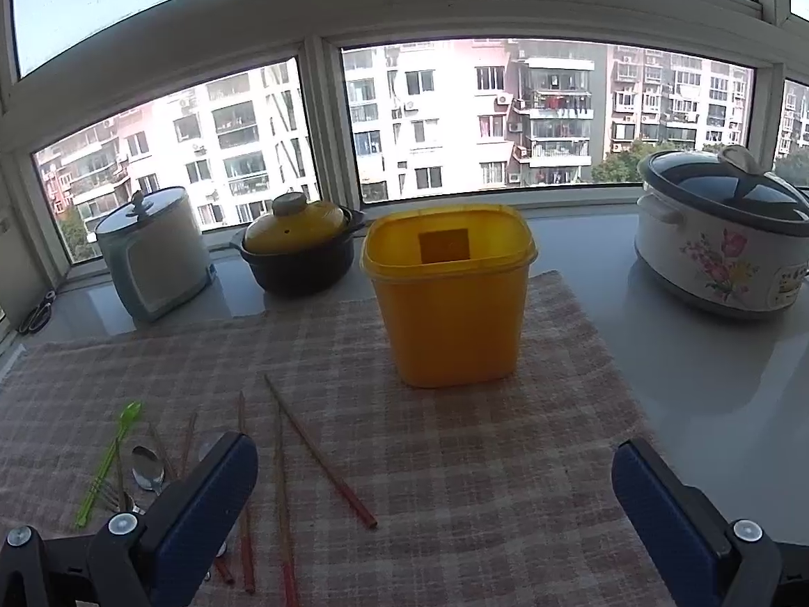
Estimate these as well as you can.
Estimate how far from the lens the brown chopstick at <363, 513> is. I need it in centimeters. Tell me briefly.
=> The brown chopstick at <363, 513> sits 30.1 cm from the camera.
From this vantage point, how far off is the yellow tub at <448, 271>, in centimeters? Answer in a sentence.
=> The z-distance from the camera to the yellow tub at <448, 271> is 31.6 cm.
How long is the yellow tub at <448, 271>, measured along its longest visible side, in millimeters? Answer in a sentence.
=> Based on the photo, the length of the yellow tub at <448, 271> is estimated at 171 mm.
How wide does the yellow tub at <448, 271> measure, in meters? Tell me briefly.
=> The width of the yellow tub at <448, 271> is 0.121 m.
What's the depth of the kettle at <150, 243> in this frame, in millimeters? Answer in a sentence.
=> In this image, the depth of the kettle at <150, 243> is roughly 501 mm.
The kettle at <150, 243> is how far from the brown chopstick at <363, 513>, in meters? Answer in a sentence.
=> The distance of the brown chopstick at <363, 513> from the kettle at <150, 243> is about 0.467 m.
